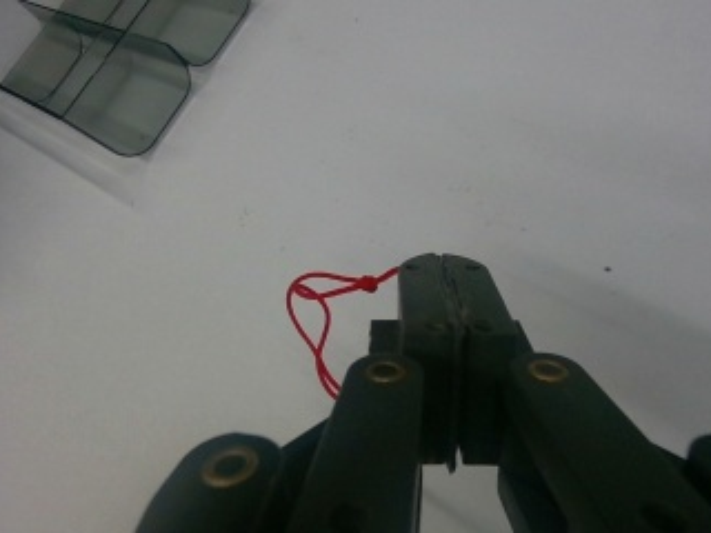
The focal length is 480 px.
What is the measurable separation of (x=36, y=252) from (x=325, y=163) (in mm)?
178

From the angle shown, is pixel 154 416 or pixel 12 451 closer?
pixel 154 416

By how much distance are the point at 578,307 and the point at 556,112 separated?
7.6 cm

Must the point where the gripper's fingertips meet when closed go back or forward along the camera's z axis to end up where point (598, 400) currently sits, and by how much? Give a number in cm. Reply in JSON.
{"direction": "back", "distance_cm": 4.9}

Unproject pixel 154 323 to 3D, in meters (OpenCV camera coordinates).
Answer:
(-0.089, 0.025, 0.223)

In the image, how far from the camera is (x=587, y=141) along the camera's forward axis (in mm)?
165

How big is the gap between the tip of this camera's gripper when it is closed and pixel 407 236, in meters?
0.074

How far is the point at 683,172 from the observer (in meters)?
0.148

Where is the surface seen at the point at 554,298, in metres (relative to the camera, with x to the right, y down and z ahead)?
(0.065, 0.010, 0.152)

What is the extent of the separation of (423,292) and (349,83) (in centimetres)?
16.0

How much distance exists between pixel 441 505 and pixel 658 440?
66 mm

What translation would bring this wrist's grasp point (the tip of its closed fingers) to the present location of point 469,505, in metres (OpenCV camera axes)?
(0.016, 0.063, 0.031)

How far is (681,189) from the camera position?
0.480ft

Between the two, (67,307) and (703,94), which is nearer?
(703,94)

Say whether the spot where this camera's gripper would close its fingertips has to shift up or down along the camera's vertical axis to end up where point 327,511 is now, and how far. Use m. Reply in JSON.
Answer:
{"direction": "down", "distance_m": 0.017}

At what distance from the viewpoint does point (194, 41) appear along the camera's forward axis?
0.924 ft

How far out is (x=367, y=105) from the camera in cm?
21.4

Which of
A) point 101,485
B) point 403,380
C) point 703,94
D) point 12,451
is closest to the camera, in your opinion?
point 403,380

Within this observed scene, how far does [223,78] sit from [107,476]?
0.197 m

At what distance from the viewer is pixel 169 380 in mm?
207

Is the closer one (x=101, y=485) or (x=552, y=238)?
(x=552, y=238)

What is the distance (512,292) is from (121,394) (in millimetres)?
170

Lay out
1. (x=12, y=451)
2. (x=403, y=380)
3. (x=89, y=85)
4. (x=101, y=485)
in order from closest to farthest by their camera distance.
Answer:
(x=403, y=380), (x=101, y=485), (x=12, y=451), (x=89, y=85)

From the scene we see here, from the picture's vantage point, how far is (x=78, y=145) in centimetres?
29.8

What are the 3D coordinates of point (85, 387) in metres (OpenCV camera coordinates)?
(-0.121, 0.054, 0.226)

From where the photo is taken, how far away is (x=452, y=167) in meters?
0.185

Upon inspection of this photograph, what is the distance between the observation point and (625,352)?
0.452 ft
